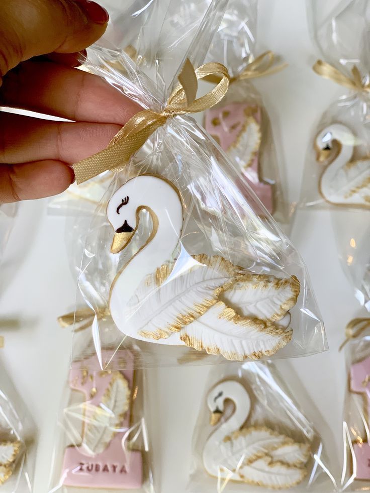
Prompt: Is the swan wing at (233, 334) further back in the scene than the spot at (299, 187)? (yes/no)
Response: no

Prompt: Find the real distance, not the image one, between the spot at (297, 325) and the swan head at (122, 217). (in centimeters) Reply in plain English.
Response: Straight-line distance, the spot at (297, 325) to the swan head at (122, 217): 8.8 centimetres.

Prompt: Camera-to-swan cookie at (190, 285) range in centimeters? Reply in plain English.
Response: From the viewpoint of this photo, the swan cookie at (190, 285) is 23.6 centimetres away.

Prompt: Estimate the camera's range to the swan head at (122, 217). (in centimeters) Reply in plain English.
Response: The swan head at (122, 217) appears at a camera distance of 24.2 centimetres.

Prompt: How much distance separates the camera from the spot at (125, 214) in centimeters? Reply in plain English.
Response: As far as I can tell, the spot at (125, 214) is 24.2 centimetres from the camera.

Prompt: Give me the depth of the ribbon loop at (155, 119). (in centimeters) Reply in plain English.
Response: Looking through the camera, the ribbon loop at (155, 119) is about 24.6 centimetres away.

